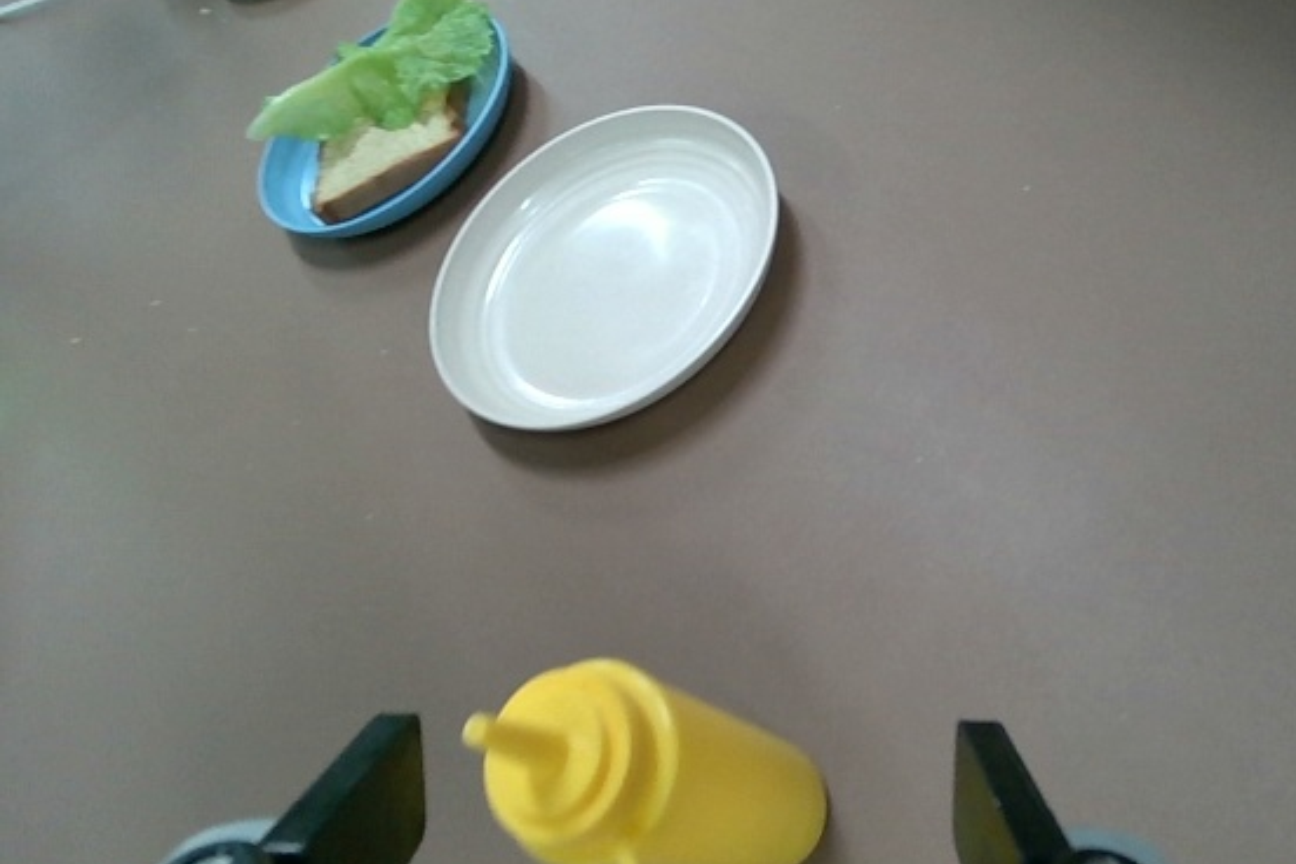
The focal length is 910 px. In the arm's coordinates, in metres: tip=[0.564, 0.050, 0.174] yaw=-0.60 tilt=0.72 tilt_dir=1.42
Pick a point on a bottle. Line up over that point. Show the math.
Bottle: at (649, 771)
Where the gripper would land: (913, 827)
Offset right in the picture ≈ -0.029 m
Offset up in the picture ≈ 0.002 m
Picture right, in the arm's axes = (cos(yaw), sin(yaw)) = (cos(-0.60), sin(-0.60)) = (0.825, -0.565)
Picture up, in the arm's axes = (-sin(yaw), cos(yaw)) = (0.565, 0.825)
Move = offset right × picture right + offset up × picture up = -0.029 × (0.825, -0.565) + 0.002 × (0.565, 0.825) = (-0.023, 0.018) m
New position = tip + move = (0.564, 0.050) + (-0.023, 0.018) = (0.541, 0.068) m
Distance to move = √((-0.023)² + 0.018²) = 0.029 m
Lined up already (within 0.02 m)? 0.029 ≥ 0.02, so no
